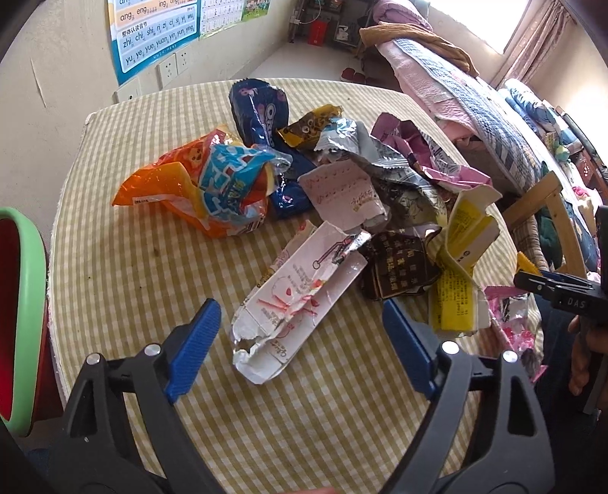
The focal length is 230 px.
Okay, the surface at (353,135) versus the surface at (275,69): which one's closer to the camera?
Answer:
surface at (353,135)
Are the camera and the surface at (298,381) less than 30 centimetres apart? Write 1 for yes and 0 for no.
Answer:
1
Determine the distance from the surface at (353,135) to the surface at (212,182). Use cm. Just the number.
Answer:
11.3
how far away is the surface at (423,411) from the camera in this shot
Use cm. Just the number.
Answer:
12.6
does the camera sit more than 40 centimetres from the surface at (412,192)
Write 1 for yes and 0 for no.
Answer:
0
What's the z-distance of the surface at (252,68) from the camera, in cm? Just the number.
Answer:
113.1
